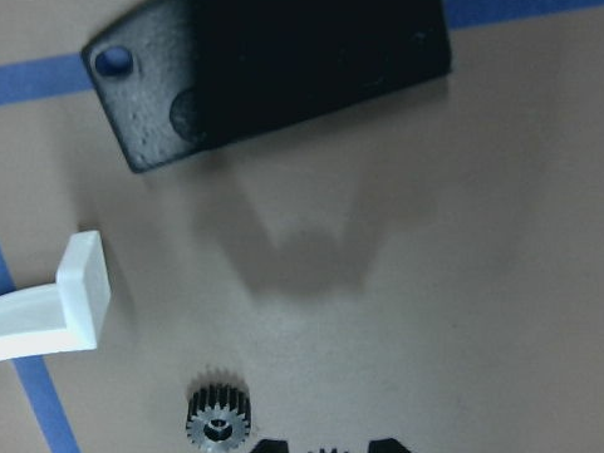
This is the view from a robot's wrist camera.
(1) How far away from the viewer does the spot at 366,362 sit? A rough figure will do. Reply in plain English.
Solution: The distance between the camera and the spot at 366,362 comes out to 196 millimetres.
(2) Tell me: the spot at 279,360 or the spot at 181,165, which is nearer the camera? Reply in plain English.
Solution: The nearer to the camera, of the spot at 279,360 and the spot at 181,165, is the spot at 181,165.
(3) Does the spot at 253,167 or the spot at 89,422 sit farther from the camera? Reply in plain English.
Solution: Of the spot at 253,167 and the spot at 89,422, the more remote from the camera is the spot at 89,422.
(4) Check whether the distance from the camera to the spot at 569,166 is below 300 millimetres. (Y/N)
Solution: Y.
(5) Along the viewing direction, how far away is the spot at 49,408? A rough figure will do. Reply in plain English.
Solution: The depth of the spot at 49,408 is 192 millimetres.
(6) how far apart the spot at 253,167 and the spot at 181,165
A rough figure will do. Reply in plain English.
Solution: The actual distance between the spot at 253,167 and the spot at 181,165 is close to 20 millimetres.
